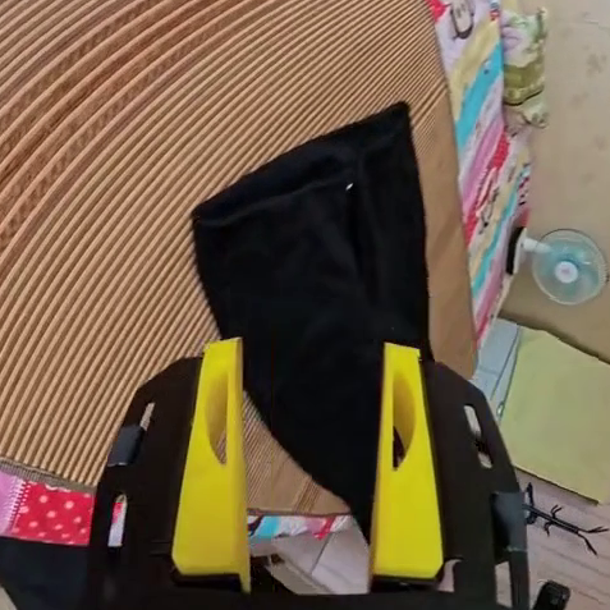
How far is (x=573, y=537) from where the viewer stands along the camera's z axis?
63.68 inches

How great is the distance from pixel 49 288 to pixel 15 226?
0.052 m

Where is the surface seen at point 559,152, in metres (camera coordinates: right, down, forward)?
(1.013, -0.649, 1.193)

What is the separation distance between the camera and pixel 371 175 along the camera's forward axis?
1.610 feet

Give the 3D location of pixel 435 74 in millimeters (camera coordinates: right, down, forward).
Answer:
(233, -430, 574)

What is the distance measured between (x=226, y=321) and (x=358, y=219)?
0.233m

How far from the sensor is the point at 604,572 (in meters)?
1.416

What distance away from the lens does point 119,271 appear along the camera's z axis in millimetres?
274

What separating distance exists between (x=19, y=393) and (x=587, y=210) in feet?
6.218

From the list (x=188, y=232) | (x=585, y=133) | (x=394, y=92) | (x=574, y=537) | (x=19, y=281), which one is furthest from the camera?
(x=574, y=537)

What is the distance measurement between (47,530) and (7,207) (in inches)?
11.40

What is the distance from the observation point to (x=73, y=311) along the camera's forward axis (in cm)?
25.0

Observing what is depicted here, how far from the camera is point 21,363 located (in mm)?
221

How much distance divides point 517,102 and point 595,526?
8.090 ft

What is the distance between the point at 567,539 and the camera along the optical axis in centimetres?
163.1

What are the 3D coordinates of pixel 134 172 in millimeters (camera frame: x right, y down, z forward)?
(-134, -108, 263)

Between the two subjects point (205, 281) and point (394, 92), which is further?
point (394, 92)

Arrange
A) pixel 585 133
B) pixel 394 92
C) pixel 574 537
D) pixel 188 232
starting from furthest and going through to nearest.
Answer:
pixel 574 537 → pixel 585 133 → pixel 394 92 → pixel 188 232

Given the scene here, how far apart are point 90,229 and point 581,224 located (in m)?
1.867

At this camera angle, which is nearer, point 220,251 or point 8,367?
point 8,367

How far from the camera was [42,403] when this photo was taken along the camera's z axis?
0.238 m

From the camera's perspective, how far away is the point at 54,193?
0.713 ft

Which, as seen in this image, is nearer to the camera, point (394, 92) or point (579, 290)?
point (394, 92)
